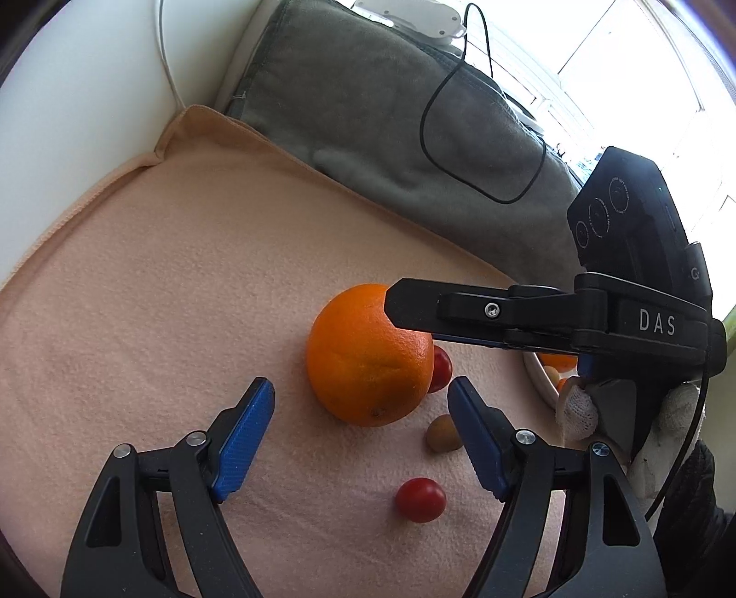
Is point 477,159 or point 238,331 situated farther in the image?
point 477,159

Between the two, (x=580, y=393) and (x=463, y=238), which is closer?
(x=580, y=393)

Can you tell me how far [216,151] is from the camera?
0.213 m

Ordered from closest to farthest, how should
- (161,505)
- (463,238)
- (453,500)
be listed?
(161,505) < (453,500) < (463,238)

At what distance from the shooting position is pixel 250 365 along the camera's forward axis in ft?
0.423

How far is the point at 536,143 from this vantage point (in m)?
0.247

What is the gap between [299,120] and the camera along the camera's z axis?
0.245m

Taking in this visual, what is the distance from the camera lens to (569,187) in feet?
0.879

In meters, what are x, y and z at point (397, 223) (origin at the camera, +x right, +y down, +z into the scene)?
(0.038, -0.091, 0.307)

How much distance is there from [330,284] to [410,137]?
17.7cm

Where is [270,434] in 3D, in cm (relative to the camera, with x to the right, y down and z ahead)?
(-4.1, 5.7, 11.2)

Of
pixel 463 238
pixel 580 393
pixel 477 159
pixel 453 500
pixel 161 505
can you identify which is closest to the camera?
pixel 161 505

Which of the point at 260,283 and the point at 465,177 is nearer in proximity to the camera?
the point at 260,283

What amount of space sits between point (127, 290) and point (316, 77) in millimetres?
252

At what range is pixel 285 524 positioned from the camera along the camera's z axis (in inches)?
3.43

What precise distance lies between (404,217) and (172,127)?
0.862 ft

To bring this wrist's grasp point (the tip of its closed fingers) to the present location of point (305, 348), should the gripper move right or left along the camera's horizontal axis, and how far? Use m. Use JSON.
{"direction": "left", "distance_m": 0.032}

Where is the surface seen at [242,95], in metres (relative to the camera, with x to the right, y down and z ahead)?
(-0.125, -0.217, 0.214)

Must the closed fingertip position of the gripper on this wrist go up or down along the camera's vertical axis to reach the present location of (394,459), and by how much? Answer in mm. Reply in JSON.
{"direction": "down", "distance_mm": 47}

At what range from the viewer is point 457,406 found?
0.340 ft

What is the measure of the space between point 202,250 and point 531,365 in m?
0.305

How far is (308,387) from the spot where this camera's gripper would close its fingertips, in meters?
0.029

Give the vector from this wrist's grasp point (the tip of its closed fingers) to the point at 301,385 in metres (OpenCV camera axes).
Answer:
(-0.031, 0.006, 0.006)

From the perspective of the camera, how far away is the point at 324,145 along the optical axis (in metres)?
0.268

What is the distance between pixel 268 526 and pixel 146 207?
0.204 meters

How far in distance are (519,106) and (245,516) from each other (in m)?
0.878

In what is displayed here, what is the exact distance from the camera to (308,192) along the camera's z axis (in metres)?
0.260
